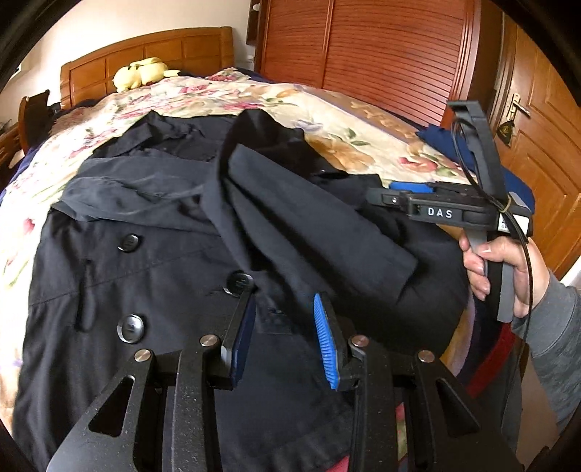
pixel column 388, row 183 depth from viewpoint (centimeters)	31.3
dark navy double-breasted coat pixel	column 153, row 261
